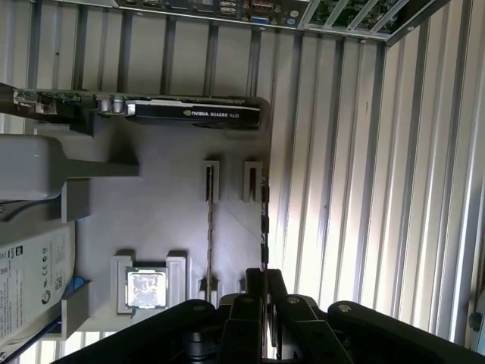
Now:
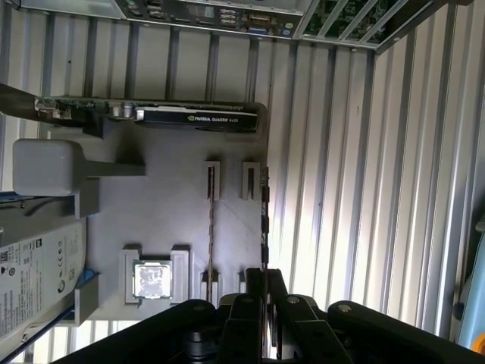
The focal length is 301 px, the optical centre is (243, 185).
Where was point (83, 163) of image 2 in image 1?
[63, 162]
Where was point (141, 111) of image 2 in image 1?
[132, 105]
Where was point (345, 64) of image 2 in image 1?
[353, 57]
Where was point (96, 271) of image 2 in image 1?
[86, 279]
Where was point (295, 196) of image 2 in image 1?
[300, 198]
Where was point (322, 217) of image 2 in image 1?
[329, 220]
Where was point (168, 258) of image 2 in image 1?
[164, 264]
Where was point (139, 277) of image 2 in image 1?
[133, 285]
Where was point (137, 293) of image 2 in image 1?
[130, 303]
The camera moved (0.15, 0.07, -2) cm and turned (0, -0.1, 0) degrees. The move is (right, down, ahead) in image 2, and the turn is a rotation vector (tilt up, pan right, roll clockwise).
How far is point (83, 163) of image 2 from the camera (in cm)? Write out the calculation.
Same point in image 1: (63, 162)
Lens distortion: small
Without the rotation = (63, 162) rotated by (0, 0.1, 0) degrees = (64, 162)
Disparity in x = 64 − 83 = -19 px
Pixels from centre = 64 − 243 = -179 px
Depth = (focal length × move right − pixels from centre × move ahead) / disparity = (301 × 0.15 − (-179) × (-2)) / (-19) = (45.15 − 358) / (-19) = -312.85 / (-19) = 16.5 cm
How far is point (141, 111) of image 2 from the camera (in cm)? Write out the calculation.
Same point in image 1: (132, 105)
Lens distortion: small
Without the rotation = (132, 105) rotated by (0, 0.1, 0) degrees = (133, 105)
Disparity in x = 133 − 141 = -8 px, too small to triangulate
Depth by eye ≈ 21.1 cm
